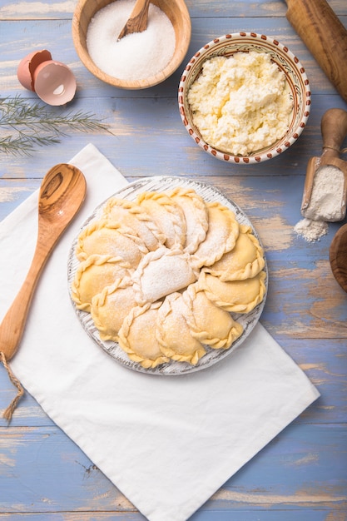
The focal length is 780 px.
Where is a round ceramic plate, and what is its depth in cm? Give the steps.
Location: (240, 317)
Edge pixels: (165, 176), (168, 374)
Span in pixels = √((168 - 165)² + (374 - 176)²) = 198 px
Physical span ≈ 23.7 cm
Distance = focal length · physical span / span in pixels = 780 · 23.7 / 198 = 93.4 cm
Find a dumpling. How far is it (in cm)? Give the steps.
Location: (177, 332)
Edge pixels: (166, 297), (189, 363)
Span in pixels = √((189 - 166)² + (363 - 297)²) = 70 px
Physical span ≈ 7.9 cm
Distance = focal length · physical span / span in pixels = 780 · 7.9 / 70 = 88.0 cm
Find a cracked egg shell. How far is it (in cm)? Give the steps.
Location: (54, 82)
Edge pixels: (42, 63), (66, 102)
Span in pixels = √((66 - 42)² + (102 - 63)²) = 46 px
Physical span ≈ 5.8 cm
Distance = focal length · physical span / span in pixels = 780 · 5.8 / 46 = 98.3 cm
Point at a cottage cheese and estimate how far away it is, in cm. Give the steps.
Location: (240, 102)
Edge pixels: (225, 57), (257, 150)
Span in pixels = √((257 - 225)² + (150 - 57)²) = 98 px
Physical span ≈ 11.9 cm
Distance = focal length · physical span / span in pixels = 780 · 11.9 / 98 = 94.7 cm
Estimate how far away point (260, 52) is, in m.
0.960
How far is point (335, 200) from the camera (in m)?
0.958
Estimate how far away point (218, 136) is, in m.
0.934
